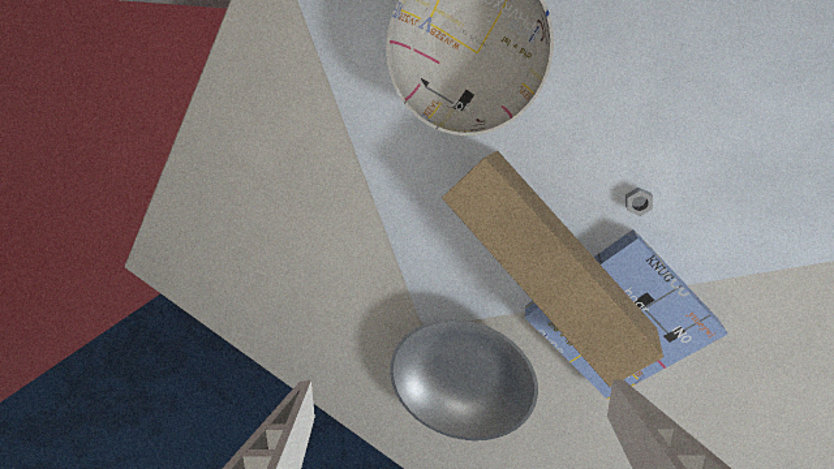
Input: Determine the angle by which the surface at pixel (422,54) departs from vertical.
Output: 50 deg
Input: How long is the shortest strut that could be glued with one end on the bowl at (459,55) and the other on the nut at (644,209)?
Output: 9.7 cm
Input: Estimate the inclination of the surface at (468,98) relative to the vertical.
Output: 53 deg
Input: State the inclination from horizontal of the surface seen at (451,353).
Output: 0 deg
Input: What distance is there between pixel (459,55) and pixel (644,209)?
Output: 16.4 cm
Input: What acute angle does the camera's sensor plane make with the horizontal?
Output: 27 deg
